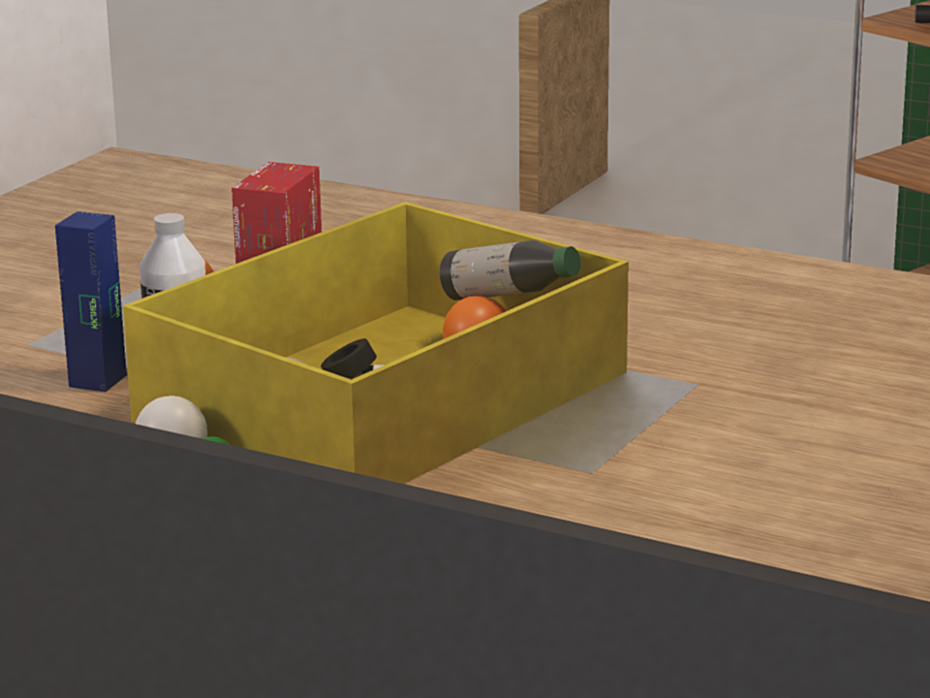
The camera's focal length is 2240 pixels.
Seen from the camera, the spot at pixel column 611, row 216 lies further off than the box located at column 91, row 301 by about 2.80 meters.
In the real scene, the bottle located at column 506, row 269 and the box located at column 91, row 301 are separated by 0.41 meters, point to point.
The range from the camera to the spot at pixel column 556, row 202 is 5.08 meters.
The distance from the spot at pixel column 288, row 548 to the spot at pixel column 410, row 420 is 0.45 meters.
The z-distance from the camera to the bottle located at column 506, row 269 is 2.24 meters.
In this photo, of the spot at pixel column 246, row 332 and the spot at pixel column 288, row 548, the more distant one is the spot at pixel column 246, row 332.
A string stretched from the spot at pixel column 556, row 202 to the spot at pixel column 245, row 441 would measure 3.07 meters.
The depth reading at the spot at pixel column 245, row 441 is 2.07 meters.
